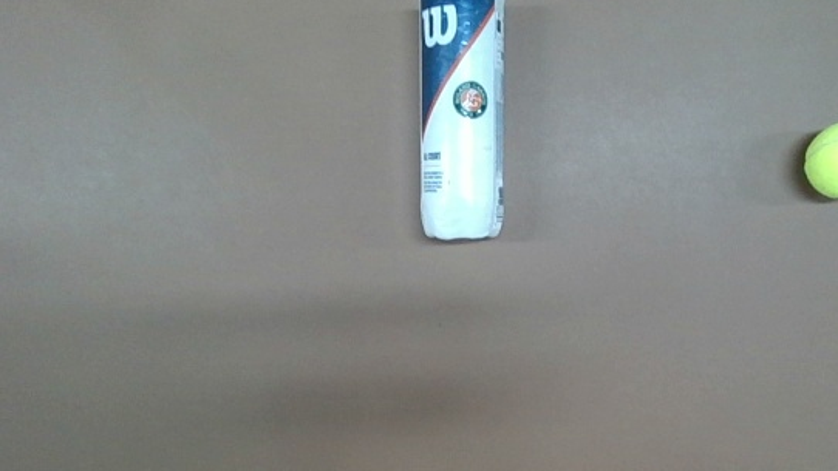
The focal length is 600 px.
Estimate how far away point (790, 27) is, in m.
0.536
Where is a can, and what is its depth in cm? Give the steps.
Position in the image: (461, 8)
Opposite edges: (420, 107), (502, 108)
Size in the image = sqrt((502 - 420)**2 + (108 - 107)**2) = 82 px
Real size ~ 7.0 cm
Depth = focal length * real size / size in the image = 600 * 7.0 / 82 = 51.2 cm
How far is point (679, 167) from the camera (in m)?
0.562
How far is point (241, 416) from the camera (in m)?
0.624
